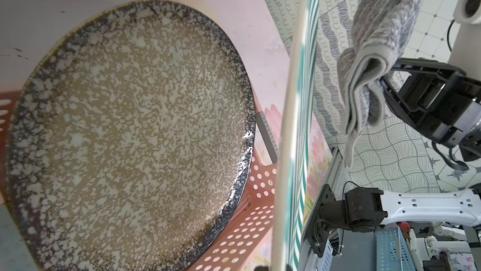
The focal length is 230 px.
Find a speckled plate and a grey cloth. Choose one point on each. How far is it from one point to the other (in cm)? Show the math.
Speckled plate: pixel (131, 131), depth: about 20.9 cm
Grey cloth: pixel (373, 46), depth: about 21.6 cm
Difference across the image: about 23.2 cm
Depth difference = 21.6 - 20.9 = 0.7 cm
Total distance = sqrt(difference across the image^2 + depth difference^2) = sqrt(23.2^2 + 0.7^2) = 23.2 cm
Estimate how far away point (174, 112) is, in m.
0.244
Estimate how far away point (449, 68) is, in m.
0.244
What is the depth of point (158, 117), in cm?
22.9
